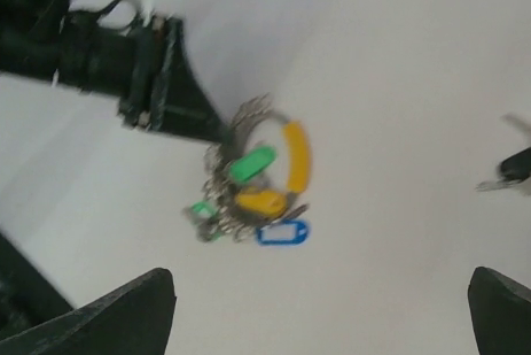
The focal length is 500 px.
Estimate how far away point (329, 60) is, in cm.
50.0
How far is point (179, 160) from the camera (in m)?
0.506
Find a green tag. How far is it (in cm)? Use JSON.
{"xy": [252, 163], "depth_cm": 47.2}
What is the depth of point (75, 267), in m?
0.487
